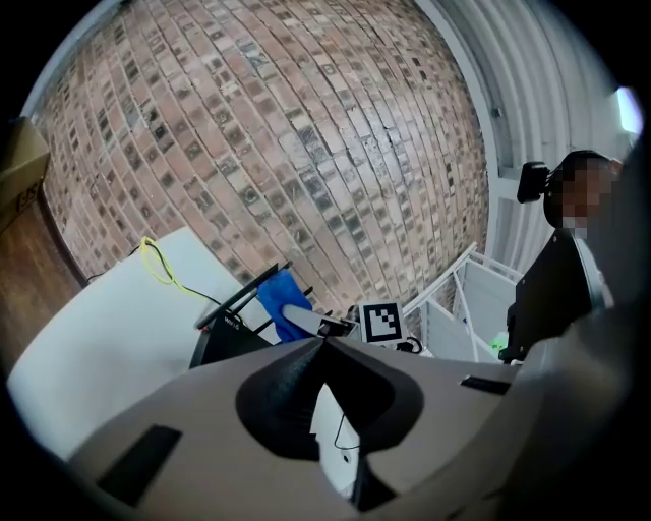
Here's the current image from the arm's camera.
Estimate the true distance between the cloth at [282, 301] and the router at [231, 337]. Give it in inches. They're about 6.0 in apart.
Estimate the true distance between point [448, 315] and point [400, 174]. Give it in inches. They're about 31.1 in apart.
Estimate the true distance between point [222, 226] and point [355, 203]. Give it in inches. They're about 18.2 in apart.
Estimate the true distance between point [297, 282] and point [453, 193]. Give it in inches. They're about 37.7 in apart.
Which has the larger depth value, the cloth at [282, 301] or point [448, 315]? Probably point [448, 315].
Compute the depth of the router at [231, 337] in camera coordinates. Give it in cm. I'd say 27.2 cm.
